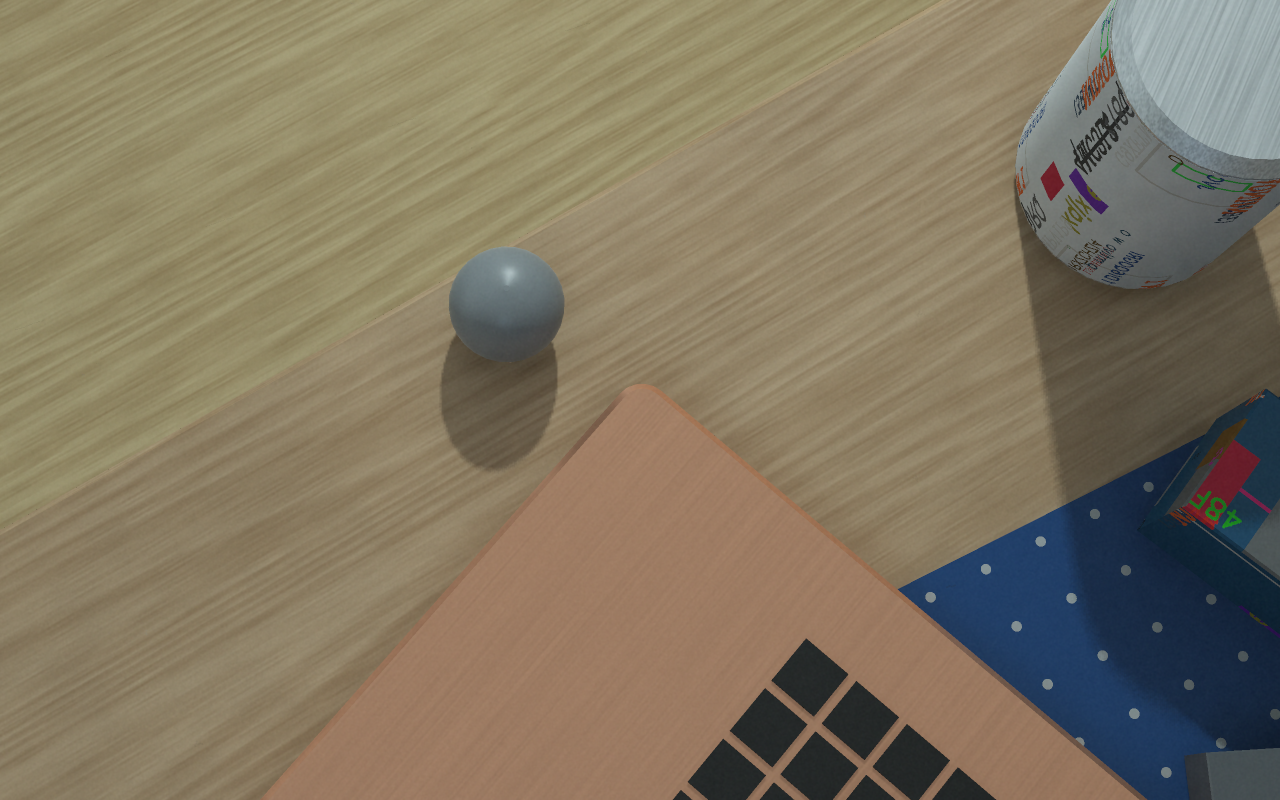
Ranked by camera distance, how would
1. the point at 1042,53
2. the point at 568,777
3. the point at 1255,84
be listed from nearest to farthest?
the point at 1255,84
the point at 568,777
the point at 1042,53

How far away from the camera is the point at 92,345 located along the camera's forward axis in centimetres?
136.5

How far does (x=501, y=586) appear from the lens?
0.562 m

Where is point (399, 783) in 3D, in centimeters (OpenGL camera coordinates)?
(-6.8, -10.9, -54.8)

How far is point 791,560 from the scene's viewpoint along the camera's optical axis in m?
0.569

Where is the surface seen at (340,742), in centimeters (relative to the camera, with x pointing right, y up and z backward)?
(-8.5, -9.7, -54.9)

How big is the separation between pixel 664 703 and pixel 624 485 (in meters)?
0.065

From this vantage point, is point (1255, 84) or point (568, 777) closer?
point (1255, 84)

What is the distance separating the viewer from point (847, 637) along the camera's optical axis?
565 mm

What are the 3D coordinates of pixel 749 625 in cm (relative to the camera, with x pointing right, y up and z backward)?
(3.2, -6.6, -56.4)

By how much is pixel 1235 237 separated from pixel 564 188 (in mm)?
885

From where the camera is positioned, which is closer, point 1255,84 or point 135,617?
point 1255,84

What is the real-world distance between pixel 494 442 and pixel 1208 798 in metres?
0.233

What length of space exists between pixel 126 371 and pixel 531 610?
871mm

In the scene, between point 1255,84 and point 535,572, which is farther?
point 535,572

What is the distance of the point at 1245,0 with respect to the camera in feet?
1.685

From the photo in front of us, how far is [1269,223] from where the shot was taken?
0.618 metres

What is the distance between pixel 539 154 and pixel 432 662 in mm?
900

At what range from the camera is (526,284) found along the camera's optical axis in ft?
1.846

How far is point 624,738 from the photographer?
1.819 feet

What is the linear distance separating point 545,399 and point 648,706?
0.099 m

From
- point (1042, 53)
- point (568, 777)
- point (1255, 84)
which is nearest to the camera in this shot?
point (1255, 84)

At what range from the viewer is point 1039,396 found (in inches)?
23.61
